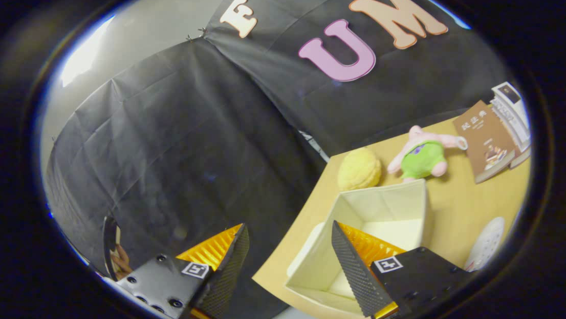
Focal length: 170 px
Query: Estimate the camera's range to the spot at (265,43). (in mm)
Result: 732 millimetres
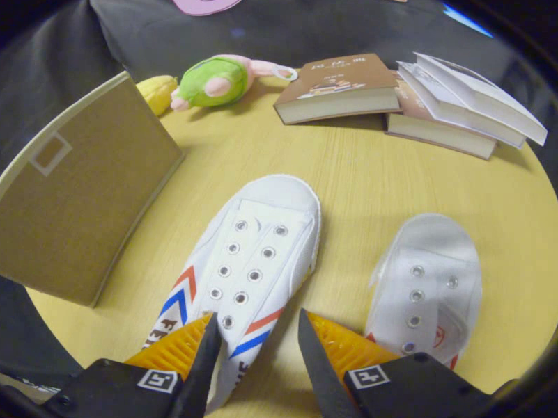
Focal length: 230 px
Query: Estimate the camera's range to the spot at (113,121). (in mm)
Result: 187 millimetres
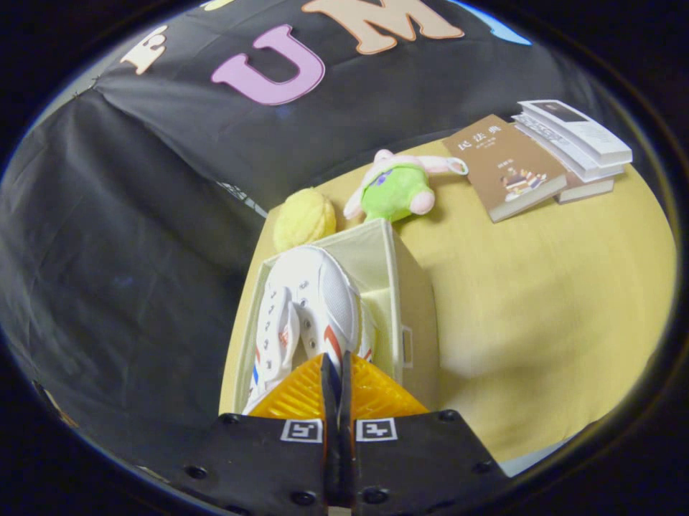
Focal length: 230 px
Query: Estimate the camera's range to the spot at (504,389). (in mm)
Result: 207 millimetres
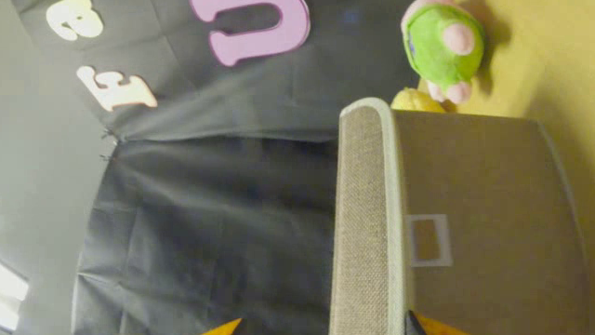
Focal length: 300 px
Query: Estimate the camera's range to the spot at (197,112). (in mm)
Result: 1147 millimetres
